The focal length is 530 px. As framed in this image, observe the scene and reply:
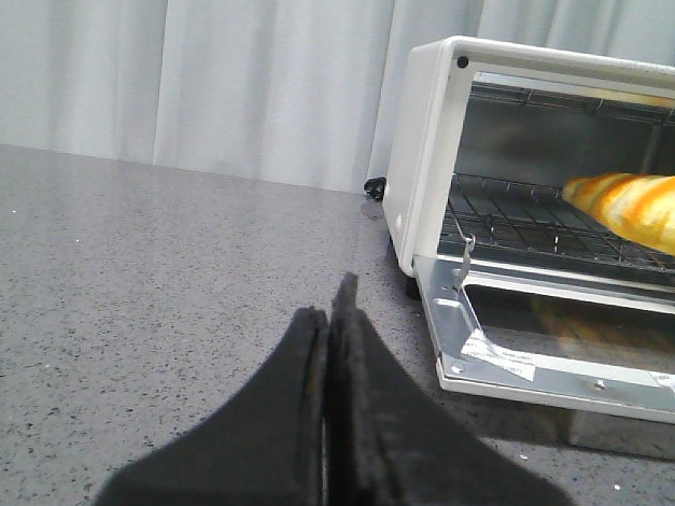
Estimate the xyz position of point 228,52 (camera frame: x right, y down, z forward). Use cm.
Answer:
(-14.9, -27.4, 71.1)

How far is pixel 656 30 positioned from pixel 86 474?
2.637ft

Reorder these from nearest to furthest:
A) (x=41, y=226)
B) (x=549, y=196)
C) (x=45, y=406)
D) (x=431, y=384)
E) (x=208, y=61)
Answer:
(x=45, y=406)
(x=431, y=384)
(x=41, y=226)
(x=549, y=196)
(x=208, y=61)

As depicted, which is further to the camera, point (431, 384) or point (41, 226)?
point (41, 226)

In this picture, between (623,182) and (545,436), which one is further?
(623,182)

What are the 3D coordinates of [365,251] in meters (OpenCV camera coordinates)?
(0.029, -0.002, 0.541)

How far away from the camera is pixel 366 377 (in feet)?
0.29

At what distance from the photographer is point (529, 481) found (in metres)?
0.06

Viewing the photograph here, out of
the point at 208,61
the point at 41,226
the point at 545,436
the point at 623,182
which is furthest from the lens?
the point at 208,61

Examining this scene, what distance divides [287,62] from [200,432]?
712 millimetres

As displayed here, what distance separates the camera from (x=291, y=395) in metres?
0.08

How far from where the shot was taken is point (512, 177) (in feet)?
2.04

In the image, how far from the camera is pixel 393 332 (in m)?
0.38

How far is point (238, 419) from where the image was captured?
0.07m

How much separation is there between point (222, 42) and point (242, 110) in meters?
0.09

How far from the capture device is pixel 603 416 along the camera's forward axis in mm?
275

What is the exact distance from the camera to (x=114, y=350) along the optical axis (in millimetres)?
308

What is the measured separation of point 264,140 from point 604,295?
1.676 feet

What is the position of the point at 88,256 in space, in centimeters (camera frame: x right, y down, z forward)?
(-20.1, 0.3, 42.9)

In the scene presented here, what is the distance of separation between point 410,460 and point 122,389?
24.9 cm

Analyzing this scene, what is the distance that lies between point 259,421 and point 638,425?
0.27 m

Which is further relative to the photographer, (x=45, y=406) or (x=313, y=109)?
(x=313, y=109)

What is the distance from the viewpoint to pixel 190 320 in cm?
35.3
